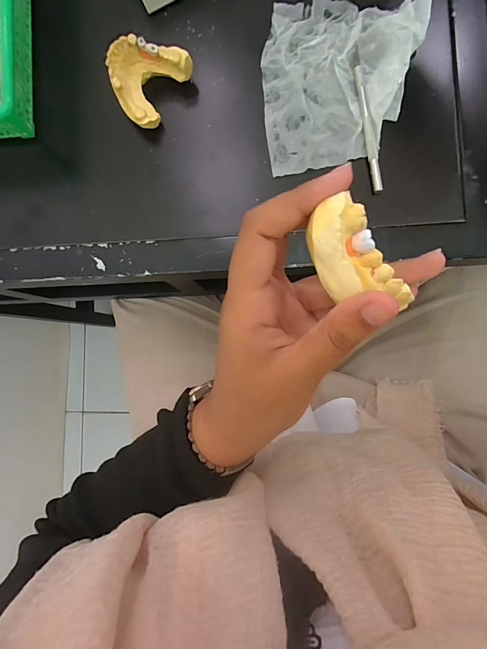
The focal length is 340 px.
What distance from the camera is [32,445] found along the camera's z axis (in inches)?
35.03

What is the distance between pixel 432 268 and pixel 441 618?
143mm

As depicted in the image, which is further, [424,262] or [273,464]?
[273,464]

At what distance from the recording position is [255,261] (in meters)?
0.141

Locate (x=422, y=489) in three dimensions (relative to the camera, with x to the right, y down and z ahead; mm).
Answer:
(98, 90, 184)

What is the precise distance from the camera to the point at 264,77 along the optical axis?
1.027 ft

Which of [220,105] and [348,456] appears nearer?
[348,456]

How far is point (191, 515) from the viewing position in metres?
0.174

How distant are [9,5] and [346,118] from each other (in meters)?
0.301

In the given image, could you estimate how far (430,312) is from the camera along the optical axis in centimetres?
41.5

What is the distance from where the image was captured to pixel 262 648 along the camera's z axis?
0.425ft

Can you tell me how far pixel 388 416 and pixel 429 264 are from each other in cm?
26.6

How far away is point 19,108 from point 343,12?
1.005 feet

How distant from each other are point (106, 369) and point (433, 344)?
0.943 metres

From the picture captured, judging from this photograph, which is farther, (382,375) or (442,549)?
(382,375)

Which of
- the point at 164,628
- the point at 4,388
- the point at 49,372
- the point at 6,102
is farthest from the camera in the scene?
the point at 49,372

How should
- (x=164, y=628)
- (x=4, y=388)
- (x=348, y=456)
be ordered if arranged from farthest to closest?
(x=4, y=388)
(x=348, y=456)
(x=164, y=628)

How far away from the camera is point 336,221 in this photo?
0.420 ft

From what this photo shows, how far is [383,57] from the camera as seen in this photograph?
11.73 inches

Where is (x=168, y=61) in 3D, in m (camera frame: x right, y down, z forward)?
(-0.066, -0.231, 0.295)

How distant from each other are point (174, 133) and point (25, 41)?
15.7cm

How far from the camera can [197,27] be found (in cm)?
32.1

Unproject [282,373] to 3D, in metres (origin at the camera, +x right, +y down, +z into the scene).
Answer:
(0.017, 0.021, 0.146)
